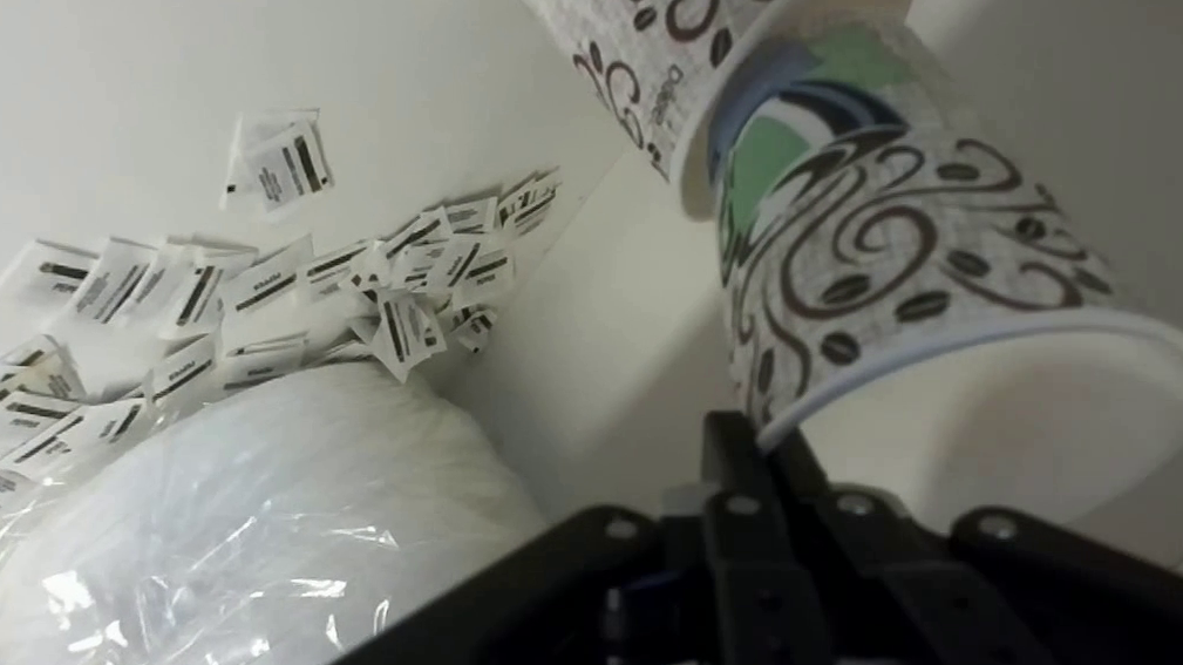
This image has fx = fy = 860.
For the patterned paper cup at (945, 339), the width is 6.8 cm.
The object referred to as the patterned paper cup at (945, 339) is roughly 11.7 cm long.
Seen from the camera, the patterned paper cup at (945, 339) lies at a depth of 12.9 cm.
